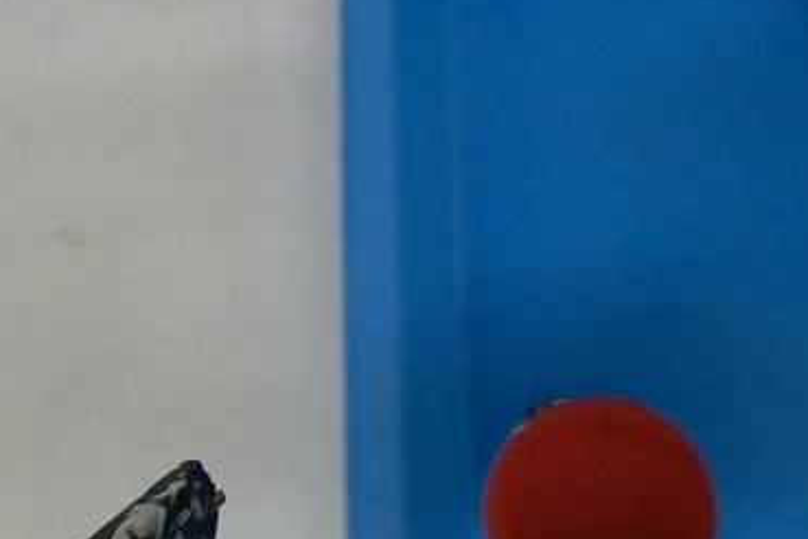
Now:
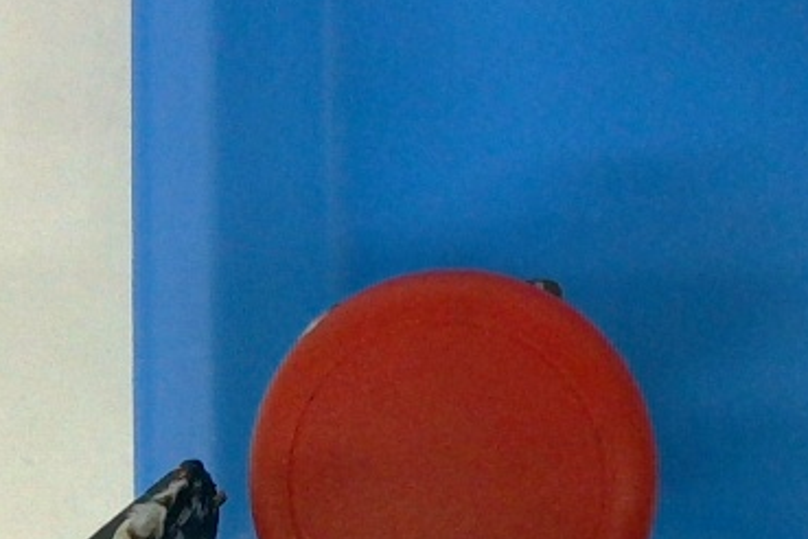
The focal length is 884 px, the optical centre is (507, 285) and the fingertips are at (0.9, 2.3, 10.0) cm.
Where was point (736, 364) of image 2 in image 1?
[755, 458]
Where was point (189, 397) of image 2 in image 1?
[383, 482]
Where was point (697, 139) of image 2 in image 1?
[722, 294]
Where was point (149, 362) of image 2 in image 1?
[358, 458]
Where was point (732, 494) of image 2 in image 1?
out of view
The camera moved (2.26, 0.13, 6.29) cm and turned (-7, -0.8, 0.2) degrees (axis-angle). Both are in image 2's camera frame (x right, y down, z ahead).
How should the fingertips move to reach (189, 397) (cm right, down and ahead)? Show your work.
Match in image 1: (383, 482)
Lens distortion: small
Corrected for the turn = (383, 482) rotated by (7, 0.8, -0.2) degrees = (398, 371)
Disparity in x = 398 - 189 = 209 px
Pixels from centre = 398 - 507 = -109 px
Depth = (focal length * move right - pixels from centre * move ahead) / disparity = (884 * 2.26 - (-109) * 6.29) / 209 = (1997.84 - (-685.61)) / 209 = 2683.45 / 209 = 12.8 cm
Right of the camera = (x - centre x) * depth / focal length = (189 - 507) * 12.8 / 884 = -4.6 cm
Down from the camera = (y - centre y) * depth / focal length = (397 - 285) * 12.8 / 884 = 1.6 cm
Offset = (right, down, depth) - fingertips = (-4.6, 1.6, 12.8) - (0.9, 2.3, 10.0) = (-5.5, -0.7, 2.8) cm
Would the fingertips close on that exact spot? no
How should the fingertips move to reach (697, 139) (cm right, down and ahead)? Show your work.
Match in image 1: (722, 294)
Lens distortion: small
Corrected for the turn = (722, 294) rotated by (7, 0.8, -0.2) degrees = (736, 185)
Disparity in y = 185 - 139 = 46 px
Pixels from centre = 185 - 285 = -100 px
Depth = (focal length * move down - pixels from centre * move ahead) / disparity = (884 * 0.13 - (-100) * 6.29) / 46 = (114.92 - (-629)) / 46 = 743.92 / 46 = 16.2 cm
Right of the camera = (x - centre x) * depth / focal length = (697 - 507) * 16.2 / 884 = 3.5 cm
Down from the camera = (y - centre y) * depth / focal length = (139 - 285) * 16.2 / 884 = -2.7 cm
Offset = (right, down, depth) - fingertips = (3.5, -2.7, 16.2) - (0.9, 2.3, 10.0) = (2.6, -5.0, 6.2) cm
Would the fingertips close on that exact spot? no
